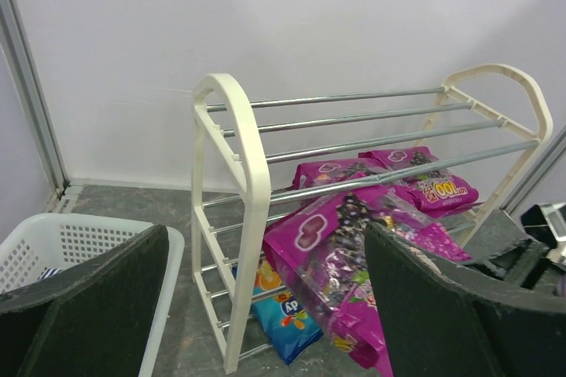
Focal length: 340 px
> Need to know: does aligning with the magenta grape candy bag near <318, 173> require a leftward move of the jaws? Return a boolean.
false
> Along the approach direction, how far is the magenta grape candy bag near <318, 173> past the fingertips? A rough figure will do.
about 26 centimetres
